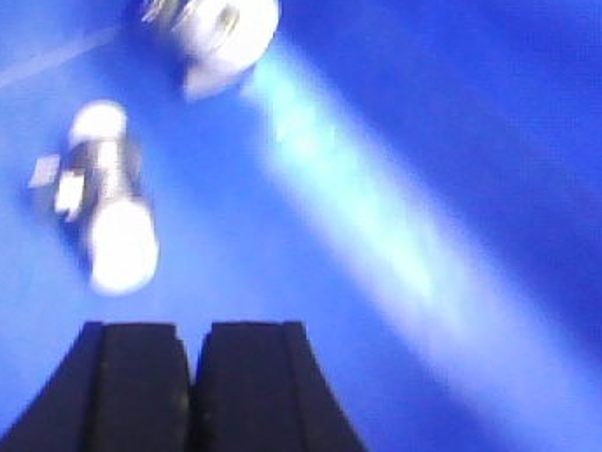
Input: In this picture, how far from the camera is the surface at [98, 121]?
Output: 46.7 centimeters
Input: Estimate the camera's range to the valve located at [107, 193].
Output: 42.9 centimeters
Input: What's the range from the camera to the surface at [515, 275]?
Output: 41.9 centimeters
Input: How far from the camera would you say the surface at [328, 16] is?
Output: 52.8 centimeters
Input: Depth to the blue box located at [478, 102], please.
Output: 47.8 centimeters
Input: How far from the camera would you say the surface at [9, 286] is?
Output: 41.7 centimeters
Input: How far back from the lens is the surface at [16, 344]?
Output: 39.7 centimeters
Input: Depth reading at the surface at [443, 225]?
Output: 43.6 centimeters
